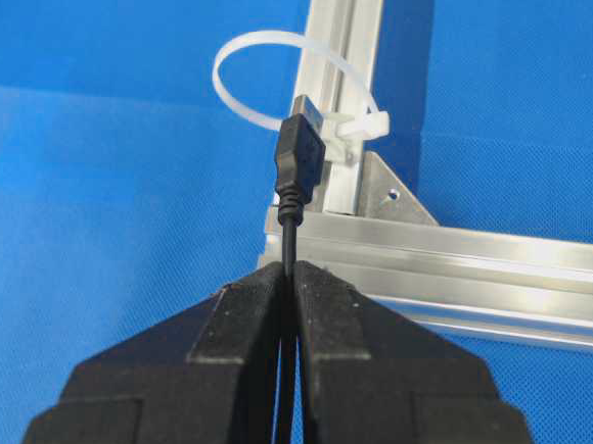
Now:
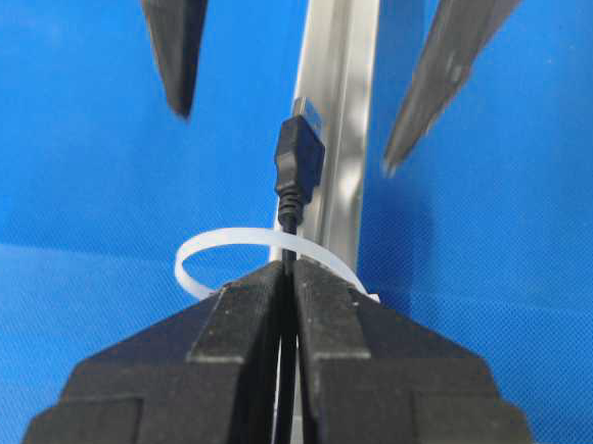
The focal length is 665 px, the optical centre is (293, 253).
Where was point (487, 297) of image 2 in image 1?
[494, 136]
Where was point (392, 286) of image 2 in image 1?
[406, 127]
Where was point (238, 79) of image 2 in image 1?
out of view
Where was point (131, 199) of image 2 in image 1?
[170, 58]
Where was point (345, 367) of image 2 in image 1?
on the gripper
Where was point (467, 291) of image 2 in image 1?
[476, 131]
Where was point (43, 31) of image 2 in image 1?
out of view
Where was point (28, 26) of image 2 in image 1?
out of view
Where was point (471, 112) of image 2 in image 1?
out of view
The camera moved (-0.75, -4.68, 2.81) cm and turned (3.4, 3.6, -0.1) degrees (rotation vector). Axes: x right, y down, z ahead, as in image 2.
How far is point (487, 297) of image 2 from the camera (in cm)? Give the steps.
In image 1: (494, 136)
Lens distortion: small
Without the rotation = (494, 136) rotated by (-3.4, -3.6, 0.1) degrees = (448, 178)
Disparity in y = 178 - 297 = -119 px
Pixels from centre = 178 - 253 = -75 px
Depth = (focal length × move down - pixels from centre × move ahead) / disparity = (665 × (-4.68) - (-75) × 2.81) / (-119) = (-3112.2 - (-210.75)) / (-119) = -2901.45 / (-119) = 24.4 cm
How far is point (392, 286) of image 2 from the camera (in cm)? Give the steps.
In image 1: (406, 127)
Lens distortion: small
Without the rotation = (406, 127) rotated by (-3.4, -3.6, 0.1) degrees = (363, 169)
Disparity in y = 169 - 286 = -117 px
Pixels from centre = 169 - 253 = -84 px
Depth = (focal length × move down - pixels from centre × move ahead) / disparity = (665 × (-4.68) - (-84) × 2.81) / (-117) = (-3112.2 - (-236.04)) / (-117) = -2876.16 / (-117) = 24.6 cm
